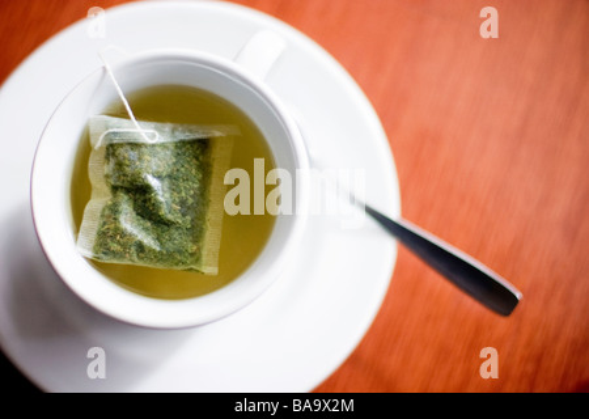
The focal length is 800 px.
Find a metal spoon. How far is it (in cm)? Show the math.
Pixel: (440, 255)
Edge pixels: (296, 119), (513, 308)
Apparent size = sqrt((513 - 296)**2 + (308 - 119)**2) = 288 px
Actual size ~ 10.7 cm
Depth = focal length * actual size / apparent size = 800 * 10.7 / 288 = 29.7 cm
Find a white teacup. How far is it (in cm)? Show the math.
Pixel: (63, 165)
Edge pixels: (79, 293), (254, 55)
Apparent size = sqrt((254 - 79)**2 + (293 - 55)**2) = 295 px
Actual size ~ 10.0 cm
Depth = focal length * actual size / apparent size = 800 * 10.0 / 295 = 27.1 cm
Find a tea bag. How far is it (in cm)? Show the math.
Pixel: (156, 194)
Edge pixels: (143, 265), (168, 123)
Apparent size = sqrt((168 - 143)**2 + (265 - 123)**2) = 144 px
Actual size ~ 5.3 cm
Depth = focal length * actual size / apparent size = 800 * 5.3 / 144 = 29.4 cm
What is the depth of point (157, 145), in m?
0.298
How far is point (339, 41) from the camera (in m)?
0.340
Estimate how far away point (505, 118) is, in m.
0.347
